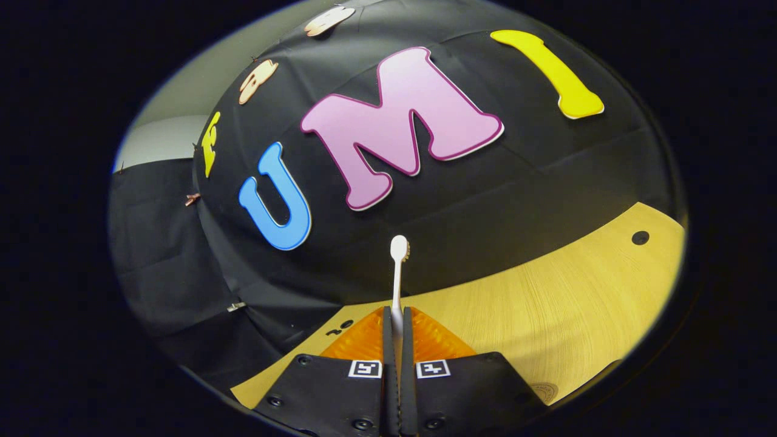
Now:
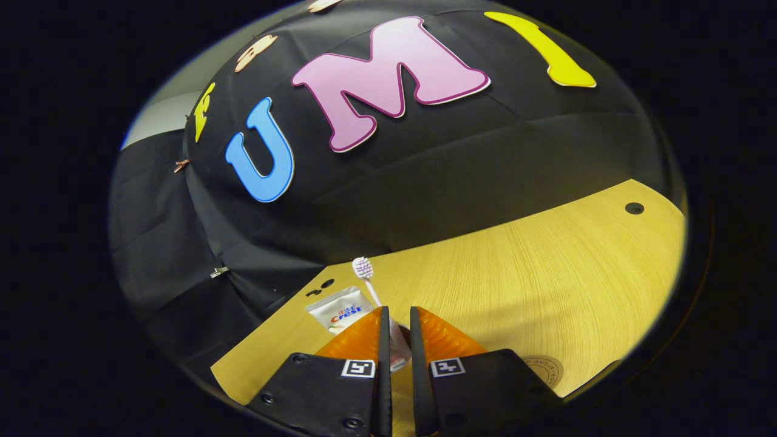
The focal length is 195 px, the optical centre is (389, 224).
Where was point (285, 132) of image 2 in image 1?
[299, 183]
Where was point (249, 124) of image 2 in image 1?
[261, 169]
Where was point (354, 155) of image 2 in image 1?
[372, 212]
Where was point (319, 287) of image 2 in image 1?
[339, 328]
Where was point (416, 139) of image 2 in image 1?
[432, 195]
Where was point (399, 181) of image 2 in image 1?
[416, 234]
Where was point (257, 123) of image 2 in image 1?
[269, 170]
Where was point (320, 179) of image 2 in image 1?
[339, 231]
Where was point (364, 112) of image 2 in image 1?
[379, 168]
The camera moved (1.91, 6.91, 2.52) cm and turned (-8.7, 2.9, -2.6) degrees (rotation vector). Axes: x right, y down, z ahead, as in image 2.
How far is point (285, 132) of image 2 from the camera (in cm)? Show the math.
Same point in image 1: (299, 183)
Lens distortion: too large to triangulate
Depth by eye ≈ 40.3 cm
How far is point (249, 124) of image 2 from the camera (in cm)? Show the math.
Same point in image 1: (261, 169)
Lens distortion: too large to triangulate
Depth by eye ≈ 40.1 cm
